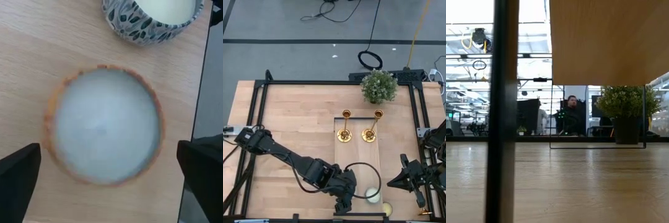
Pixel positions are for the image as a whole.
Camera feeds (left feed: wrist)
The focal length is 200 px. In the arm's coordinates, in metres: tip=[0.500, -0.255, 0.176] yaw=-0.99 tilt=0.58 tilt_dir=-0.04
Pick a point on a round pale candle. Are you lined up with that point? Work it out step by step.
Round pale candle: pixel (102, 126)
Going straight down, the gripper lands at: (94, 147)
Offset right in the picture: about 0.005 m
Offset up in the picture: about 0.013 m
Picture right, in the arm's axes = (cos(yaw), sin(yaw)) = (cos(-0.99), sin(-0.99)) = (0.549, -0.836)
Picture up, in the arm's axes = (-sin(yaw), cos(yaw)) = (0.836, 0.549)
Move = offset right * picture right + offset up * picture up = 0.005 * (0.549, -0.836) + 0.013 * (0.836, 0.549) = (0.014, 0.003) m
Target = tip + move = (0.500, -0.255) + (0.014, 0.003) = (0.514, -0.252) m
Length of the move = sqrt(0.014^2 + 0.003^2) = 0.014 m
Lined up (within 0.02 m)? 0.014 < 0.02, so yes
